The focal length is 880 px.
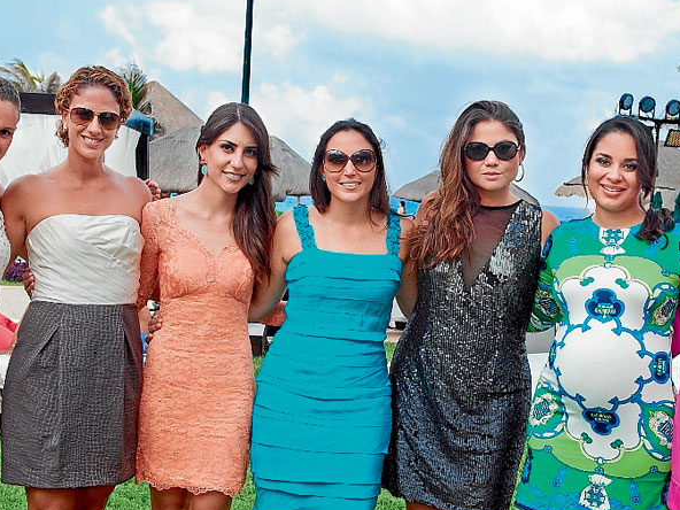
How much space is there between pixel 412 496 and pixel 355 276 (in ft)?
2.98

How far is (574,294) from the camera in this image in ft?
10.8

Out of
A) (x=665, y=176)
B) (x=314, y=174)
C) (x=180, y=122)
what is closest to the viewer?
(x=314, y=174)

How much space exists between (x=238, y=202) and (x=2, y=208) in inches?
37.3

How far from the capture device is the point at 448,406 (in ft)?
11.3

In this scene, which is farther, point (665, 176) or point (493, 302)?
point (665, 176)

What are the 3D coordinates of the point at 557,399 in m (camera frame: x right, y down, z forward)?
(0.83, 0.55, 3.33)

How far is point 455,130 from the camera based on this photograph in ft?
12.0

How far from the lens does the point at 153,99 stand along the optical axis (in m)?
39.4

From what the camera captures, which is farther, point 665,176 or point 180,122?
point 180,122

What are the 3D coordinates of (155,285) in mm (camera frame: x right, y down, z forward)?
(-796, 131, 3820)

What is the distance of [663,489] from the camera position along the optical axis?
326 cm

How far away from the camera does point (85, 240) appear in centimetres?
345

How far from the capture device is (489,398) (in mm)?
3450

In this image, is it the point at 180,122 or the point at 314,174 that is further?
the point at 180,122

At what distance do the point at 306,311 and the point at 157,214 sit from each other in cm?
76

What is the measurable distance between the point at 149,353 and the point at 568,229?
177 centimetres

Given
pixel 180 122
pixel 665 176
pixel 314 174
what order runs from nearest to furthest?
pixel 314 174 < pixel 665 176 < pixel 180 122

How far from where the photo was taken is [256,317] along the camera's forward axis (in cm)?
394

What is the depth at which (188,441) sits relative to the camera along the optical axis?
3550mm

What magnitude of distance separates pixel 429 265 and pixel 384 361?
42cm

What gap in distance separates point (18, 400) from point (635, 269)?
2393 mm

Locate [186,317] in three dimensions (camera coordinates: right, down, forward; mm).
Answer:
(-620, 253, 3575)
